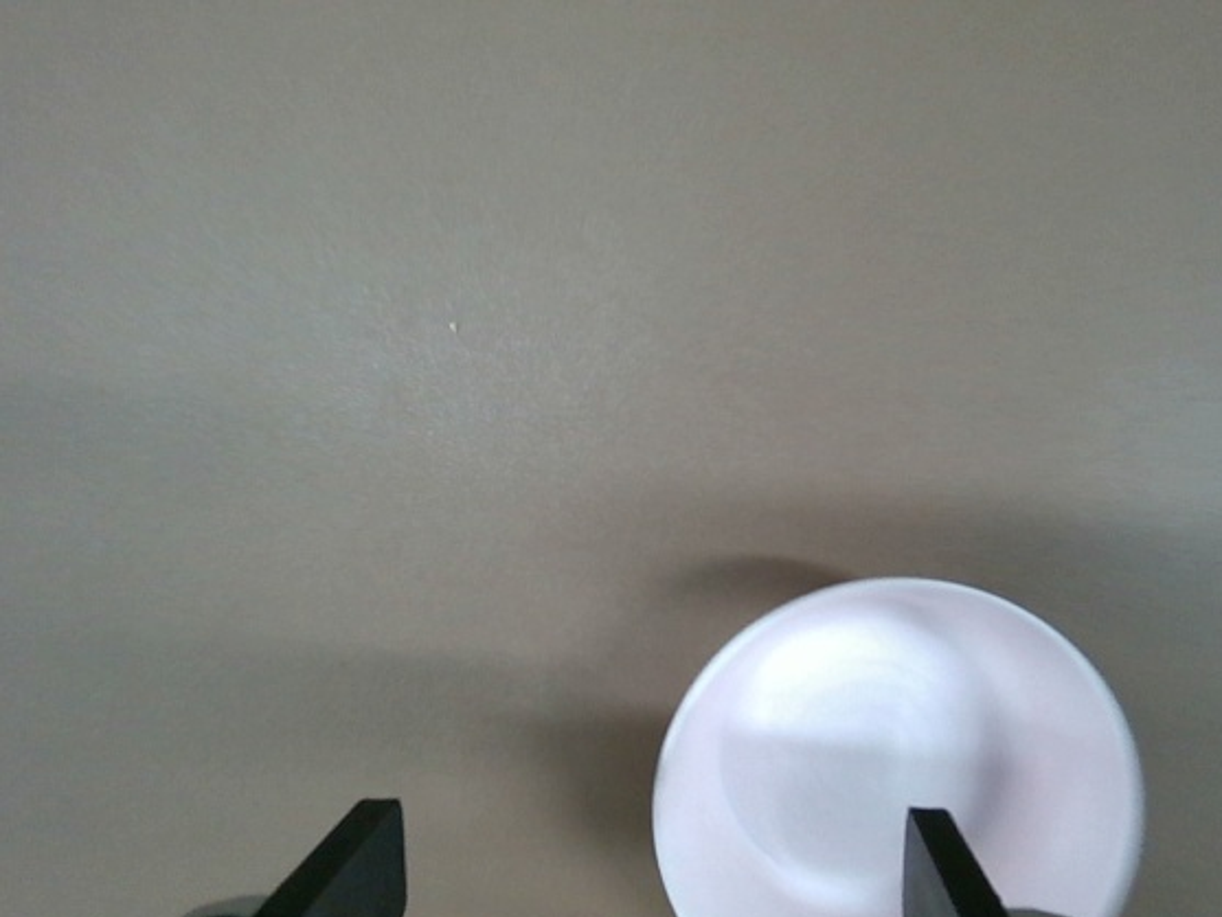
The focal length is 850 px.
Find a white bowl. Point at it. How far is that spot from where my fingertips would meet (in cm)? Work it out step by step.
Where the fingertips would meet: pixel (655, 857), depth ~ 16.4 cm
White bowl: pixel (880, 696), depth ~ 24.5 cm
Forward = object depth - fingertip depth = 24.5 - 16.4 = 8.1 cm
Right of the fingertips ~ 6.0 cm
Down from the fingertips ~ -1.6 cm
Straight-line distance = sqrt(forward**2 + right**2 + down**2) = sqrt(8.1**2 + 6.0**2 + (-1.6)**2) = 10.2 cm
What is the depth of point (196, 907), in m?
0.259
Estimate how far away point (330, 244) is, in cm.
23.8
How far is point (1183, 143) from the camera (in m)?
0.237
